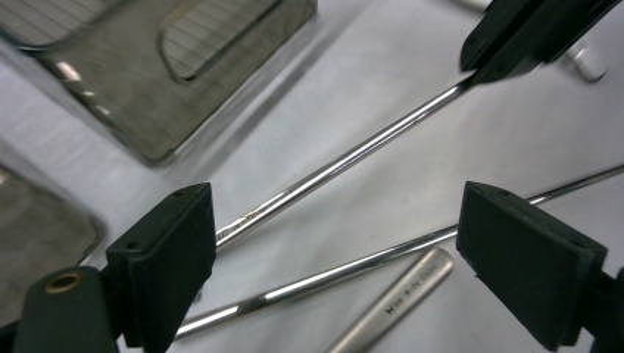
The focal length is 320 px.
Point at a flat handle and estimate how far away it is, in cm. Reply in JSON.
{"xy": [401, 305], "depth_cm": 13.1}
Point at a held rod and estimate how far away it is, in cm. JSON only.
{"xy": [346, 158], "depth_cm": 16.4}
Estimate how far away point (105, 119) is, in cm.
12.6
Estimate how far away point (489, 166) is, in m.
0.161
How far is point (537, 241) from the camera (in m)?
0.069
